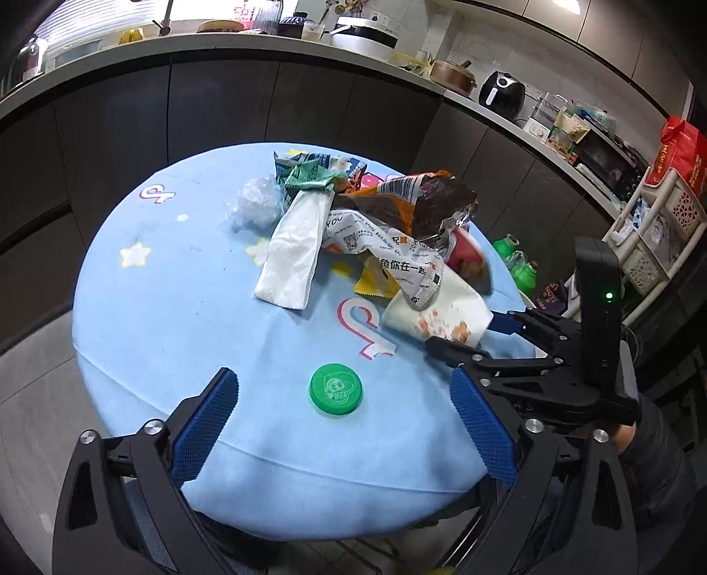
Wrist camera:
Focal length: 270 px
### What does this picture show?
It shows a round table with a light blue cover in a kitchen, with a pile of wrappers and other rubbish on it and grippers reaching in.

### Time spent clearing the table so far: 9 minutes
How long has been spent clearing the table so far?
9 minutes

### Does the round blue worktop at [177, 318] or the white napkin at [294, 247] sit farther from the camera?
Given the round blue worktop at [177, 318] and the white napkin at [294, 247], the farther one from the lens is the white napkin.

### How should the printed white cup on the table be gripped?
Grip it gently by its sides so it doesn't get crushed.

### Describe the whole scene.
A round table with a light blue cover stands in a kitchen, with crumpled wrappers, a white tissue and a printed white cup heaped towards the back and a round green lid nearer the front. Black gripper jaws with blue pads reach in from the bottom, and another black gripper is at the right by the cup. Behind the table, a curved counter with dark cabinets holds pots and appliances.

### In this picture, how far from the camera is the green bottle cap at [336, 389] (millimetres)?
The camera depth at the green bottle cap at [336, 389] is 177mm.

